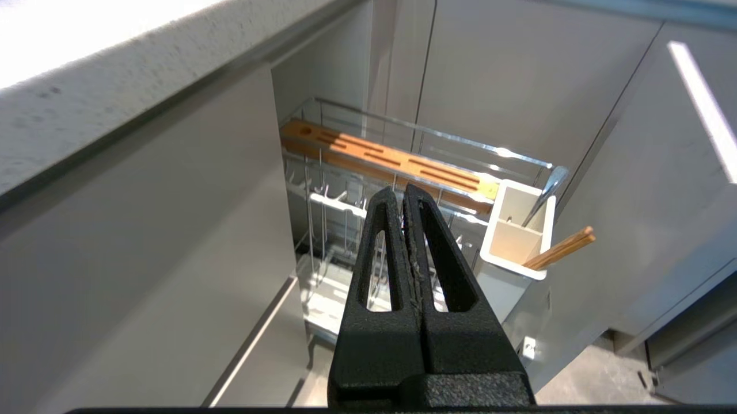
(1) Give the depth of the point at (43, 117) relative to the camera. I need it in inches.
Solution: About 6.6in
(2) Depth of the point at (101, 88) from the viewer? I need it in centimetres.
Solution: About 19.0cm
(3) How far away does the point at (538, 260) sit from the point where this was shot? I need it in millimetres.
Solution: About 437mm
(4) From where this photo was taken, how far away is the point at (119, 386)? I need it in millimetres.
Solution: About 303mm
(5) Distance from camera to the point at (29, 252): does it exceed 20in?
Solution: No
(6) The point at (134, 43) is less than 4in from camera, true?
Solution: No
